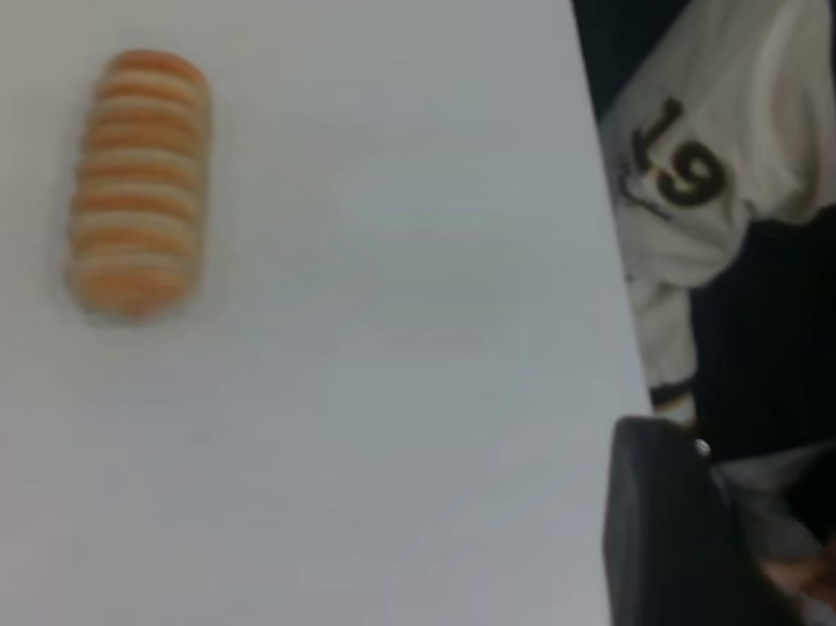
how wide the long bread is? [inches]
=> about 2.5 inches
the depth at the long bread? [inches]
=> about 18.5 inches
